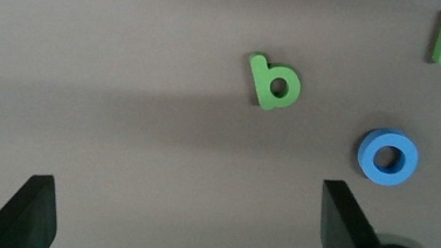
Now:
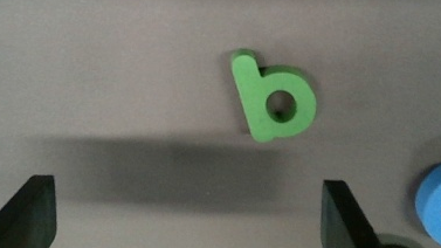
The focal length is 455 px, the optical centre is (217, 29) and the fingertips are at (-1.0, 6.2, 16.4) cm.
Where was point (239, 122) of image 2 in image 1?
[252, 97]
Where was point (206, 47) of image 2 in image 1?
[234, 49]
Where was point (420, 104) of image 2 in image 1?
[362, 91]
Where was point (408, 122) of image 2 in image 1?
[355, 102]
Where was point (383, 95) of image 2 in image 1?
[341, 85]
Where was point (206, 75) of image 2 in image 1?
[232, 66]
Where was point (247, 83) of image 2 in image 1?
[259, 72]
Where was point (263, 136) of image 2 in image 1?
[267, 106]
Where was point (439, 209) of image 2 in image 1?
[371, 158]
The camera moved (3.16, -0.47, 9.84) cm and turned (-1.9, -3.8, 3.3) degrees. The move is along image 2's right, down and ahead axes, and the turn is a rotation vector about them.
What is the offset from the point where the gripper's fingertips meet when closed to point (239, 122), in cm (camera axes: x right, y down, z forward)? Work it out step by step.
In image 1: (252, 97)
Lens distortion: small
With the camera's turn undone = (252, 97) rotated by (1.9, 3.8, -3.3) degrees = (286, 79)
Disparity in x = 286 - 239 = 47 px
Pixels from centre = 286 - 217 = 69 px
Depth = (focal length × move right - pixels from centre × move ahead) / disparity = (455 × 3.16 - 69 × 9.84) / 47 = (1437.8 - 678.96) / 47 = 758.84 / 47 = 16.1 cm
Right of the camera = (x - centre x) × depth / focal length = (239 - 217) × 16.1 / 455 = 0.8 cm
Down from the camera = (y - centre y) × depth / focal length = (122 - 29) × 16.1 / 455 = 3.3 cm
Offset = (right, down, depth) - fingertips = (0.8, 3.3, 16.1) - (-1.0, 6.2, 16.4) = (1.8, -2.9, -0.3) cm
Would the fingertips close on that exact spot? no
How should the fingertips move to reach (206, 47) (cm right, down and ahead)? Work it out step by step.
In image 1: (234, 49)
Lens distortion: small
With the camera's turn undone = (234, 49) rotated by (1.9, 3.8, -3.3) degrees = (265, 32)
Disparity in x = 265 - 206 = 59 px
Pixels from centre = 265 - 217 = 48 px
Depth = (focal length × move right - pixels from centre × move ahead) / disparity = (455 × 3.16 - 48 × 9.84) / 59 = (1437.8 - 472.32) / 59 = 965.48 / 59 = 16.4 cm
Right of the camera = (x - centre x) × depth / focal length = (206 - 217) × 16.4 / 455 = -0.4 cm
Down from the camera = (y - centre y) × depth / focal length = (47 - 29) × 16.4 / 455 = 0.6 cm
Offset = (right, down, depth) - fingertips = (-0.4, 0.6, 16.4) - (-1.0, 6.2, 16.4) = (0.6, -5.6, 0.0) cm
Would the fingertips close on that exact spot? no
